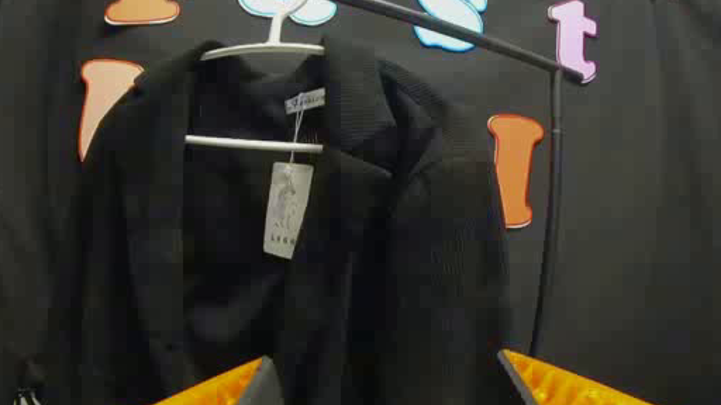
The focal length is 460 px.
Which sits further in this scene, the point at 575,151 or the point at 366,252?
the point at 575,151

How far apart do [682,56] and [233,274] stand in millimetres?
1580

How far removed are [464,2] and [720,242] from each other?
1.125m

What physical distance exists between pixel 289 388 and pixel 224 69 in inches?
13.97

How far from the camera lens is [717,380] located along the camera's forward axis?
0.928 meters

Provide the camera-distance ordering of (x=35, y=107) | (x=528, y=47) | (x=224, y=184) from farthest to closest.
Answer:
(x=528, y=47) → (x=35, y=107) → (x=224, y=184)

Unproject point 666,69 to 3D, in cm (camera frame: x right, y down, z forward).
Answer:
(107.6, -49.5, 124.9)

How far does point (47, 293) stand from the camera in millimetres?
836

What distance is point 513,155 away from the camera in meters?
1.104

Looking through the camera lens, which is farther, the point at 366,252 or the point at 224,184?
the point at 224,184

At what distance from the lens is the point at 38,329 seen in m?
0.820

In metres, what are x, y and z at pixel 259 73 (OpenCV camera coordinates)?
(-0.107, -0.151, 0.448)

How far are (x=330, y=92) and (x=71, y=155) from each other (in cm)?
80.1

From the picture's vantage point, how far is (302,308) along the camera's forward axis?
34.3 centimetres

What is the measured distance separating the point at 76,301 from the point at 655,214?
4.942 feet

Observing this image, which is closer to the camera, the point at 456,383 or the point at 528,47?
the point at 456,383

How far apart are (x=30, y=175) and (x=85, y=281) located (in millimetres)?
674

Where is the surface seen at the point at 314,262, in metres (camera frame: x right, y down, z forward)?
(-0.035, 0.053, 0.346)

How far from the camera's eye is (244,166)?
44.0 centimetres

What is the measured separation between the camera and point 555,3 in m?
1.162

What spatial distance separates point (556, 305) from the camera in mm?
1140

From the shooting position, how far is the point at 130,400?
0.382 meters

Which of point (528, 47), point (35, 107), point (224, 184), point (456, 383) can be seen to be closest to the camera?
point (456, 383)
